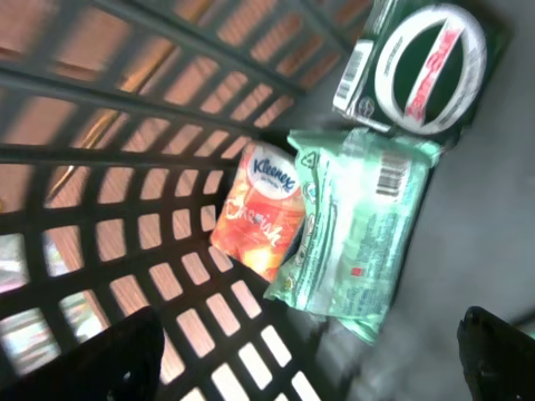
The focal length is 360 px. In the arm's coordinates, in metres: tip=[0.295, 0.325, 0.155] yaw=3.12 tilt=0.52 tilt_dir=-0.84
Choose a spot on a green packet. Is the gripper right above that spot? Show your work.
Green packet: at (363, 170)
Spot straight below the gripper: (379, 246)
Gap right in the image ≈ -0.008 m
Gap up in the image ≈ 0.042 m
Image right, in the arm's axes = (cos(yaw), sin(yaw)) = (cos(3.12), sin(3.12)) = (-1.000, 0.022)
Image up, in the arm's axes = (-sin(yaw), cos(yaw)) = (-0.022, -1.000)
Move = gap right * image right + gap up * image up = -0.008 * (-1.000, 0.022) + 0.042 * (-0.022, -1.000) = (0.007, -0.042) m
New position = tip + move = (0.295, 0.325) + (0.007, -0.042) = (0.302, 0.283) m
Length of the move = sqrt(0.007^2 + (-0.042)^2) = 0.043 m
Lined up (within 0.02 m)? 0.043 >= 0.02, so no
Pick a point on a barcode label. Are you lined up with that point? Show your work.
Barcode label: at (363, 48)
Spot straight below the gripper: (379, 246)
Gap right in the image ≈ -0.004 m
Gap up in the image ≈ 0.096 m
Image right, in the arm's axes = (cos(yaw), sin(yaw)) = (cos(3.12), sin(3.12)) = (-1.000, 0.022)
Image up, in the arm's axes = (-sin(yaw), cos(yaw)) = (-0.022, -1.000)
Move = gap right * image right + gap up * image up = -0.004 * (-1.000, 0.022) + 0.096 * (-0.022, -1.000) = (0.002, -0.096) m
New position = tip + move = (0.295, 0.325) + (0.002, -0.096) = (0.297, 0.229) m
Length of the move = sqrt(0.002^2 + (-0.096)^2) = 0.096 m
Lined up (within 0.02 m)? 0.096 >= 0.02, so no
